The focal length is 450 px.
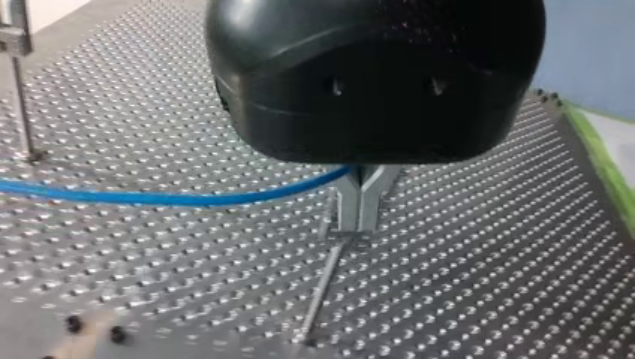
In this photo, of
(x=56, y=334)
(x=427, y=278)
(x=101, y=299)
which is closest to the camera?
(x=56, y=334)

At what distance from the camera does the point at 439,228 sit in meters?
0.485

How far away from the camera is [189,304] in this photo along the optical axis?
340 millimetres

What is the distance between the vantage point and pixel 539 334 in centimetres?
39.9

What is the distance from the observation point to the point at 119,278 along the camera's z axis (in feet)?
1.135

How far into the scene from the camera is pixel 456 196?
1.752 ft

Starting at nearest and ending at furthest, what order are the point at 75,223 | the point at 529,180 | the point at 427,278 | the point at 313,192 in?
the point at 75,223 < the point at 427,278 < the point at 313,192 < the point at 529,180

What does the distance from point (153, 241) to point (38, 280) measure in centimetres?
8.5

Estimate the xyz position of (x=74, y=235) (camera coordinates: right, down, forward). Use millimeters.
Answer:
(-198, 37, 367)

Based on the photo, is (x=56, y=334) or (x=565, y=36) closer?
(x=56, y=334)

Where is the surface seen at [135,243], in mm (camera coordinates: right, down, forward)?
(-153, 44, 377)

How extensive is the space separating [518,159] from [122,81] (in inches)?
21.16

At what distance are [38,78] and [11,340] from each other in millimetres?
348

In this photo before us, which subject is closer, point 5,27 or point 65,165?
point 5,27

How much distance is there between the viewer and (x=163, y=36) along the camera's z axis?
680 mm

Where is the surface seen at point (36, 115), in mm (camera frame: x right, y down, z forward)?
(-292, -76, 469)

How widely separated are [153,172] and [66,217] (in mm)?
90

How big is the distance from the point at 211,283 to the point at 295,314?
71mm

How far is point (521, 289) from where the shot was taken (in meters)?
0.442

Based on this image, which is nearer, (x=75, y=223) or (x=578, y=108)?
(x=75, y=223)

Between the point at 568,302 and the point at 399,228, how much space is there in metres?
0.174

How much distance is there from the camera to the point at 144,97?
1.772 ft

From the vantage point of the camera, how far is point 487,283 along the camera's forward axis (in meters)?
0.433
